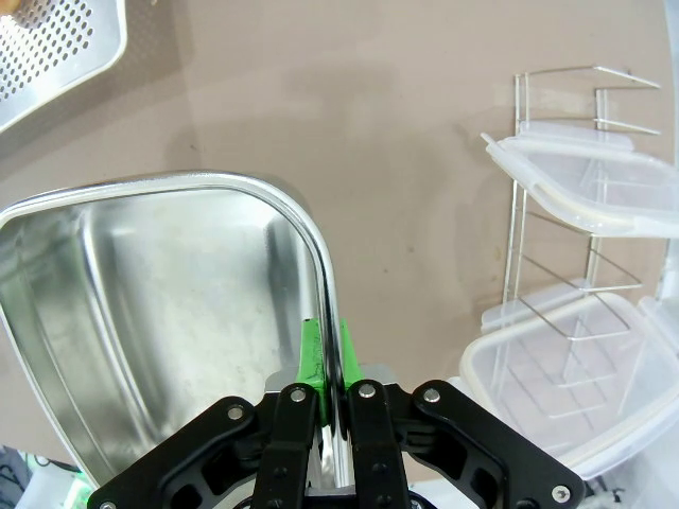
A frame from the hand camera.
The camera sees the spot at x=453, y=125 at a depth of 0.28 m.
Looking through the camera, the spot at x=582, y=23 is about 0.25 m away.
Relative to the camera, the spot at x=126, y=107 sits at a depth of 0.27 m.
From where the picture was taken, the spot at x=511, y=268 is about 0.32 m away.
The picture puts the spot at x=432, y=74 at a depth of 0.27 m.
When the spot at x=609, y=393 and the spot at x=124, y=155 are compared by distance to the camera, the closer is the spot at x=609, y=393.
